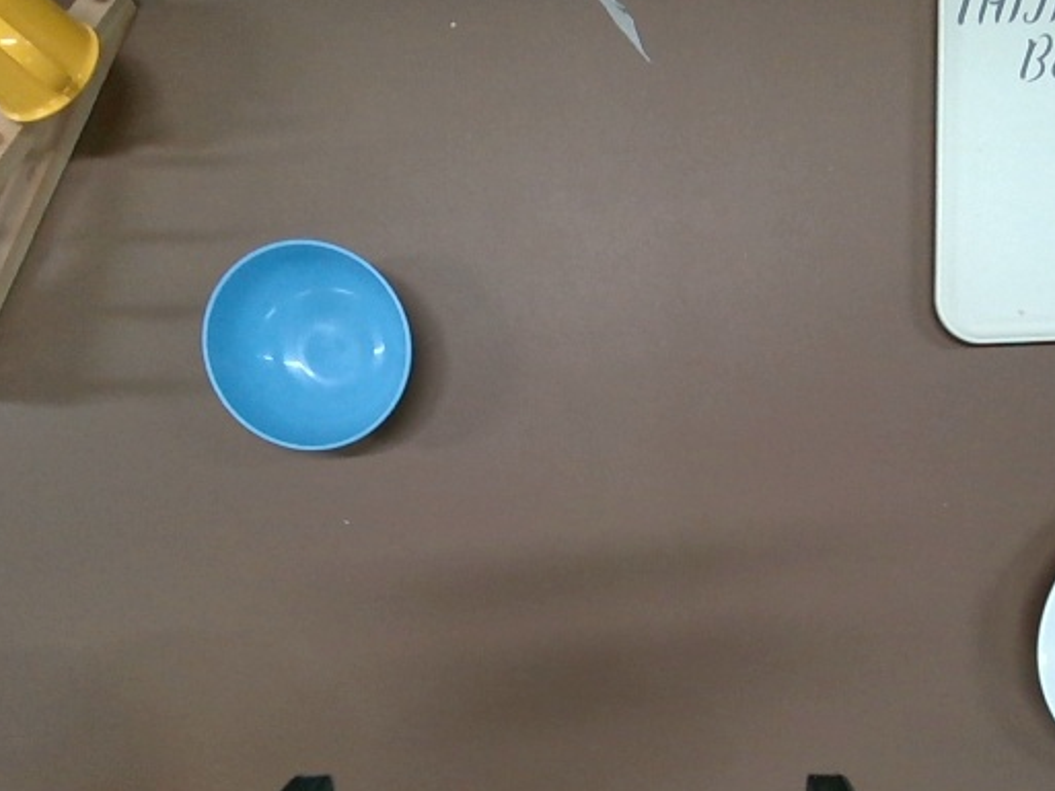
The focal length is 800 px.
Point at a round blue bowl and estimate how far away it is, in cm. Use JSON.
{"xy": [303, 333], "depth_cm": 55.0}
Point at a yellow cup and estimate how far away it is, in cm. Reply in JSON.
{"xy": [29, 56], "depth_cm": 45.2}
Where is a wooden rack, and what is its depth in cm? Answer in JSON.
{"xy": [11, 163], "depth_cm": 50.6}
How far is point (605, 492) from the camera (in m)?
0.582
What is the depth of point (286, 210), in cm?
55.1
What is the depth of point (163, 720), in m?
0.600
